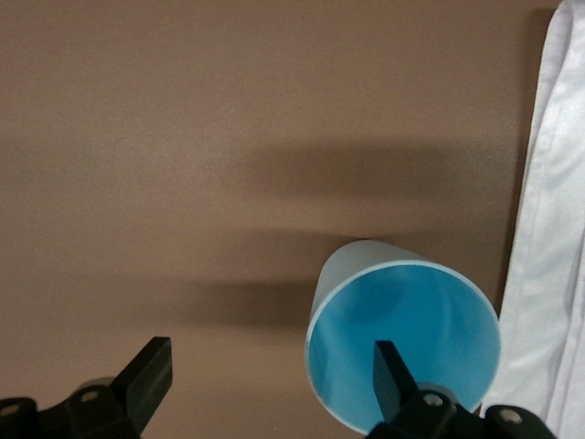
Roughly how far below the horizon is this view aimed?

82 degrees

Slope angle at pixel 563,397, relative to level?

2 degrees

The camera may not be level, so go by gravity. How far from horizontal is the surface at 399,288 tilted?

7 degrees

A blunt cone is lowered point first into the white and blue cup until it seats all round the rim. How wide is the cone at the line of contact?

74 mm

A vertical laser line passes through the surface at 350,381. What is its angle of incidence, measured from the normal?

88 degrees

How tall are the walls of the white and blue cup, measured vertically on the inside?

81 mm

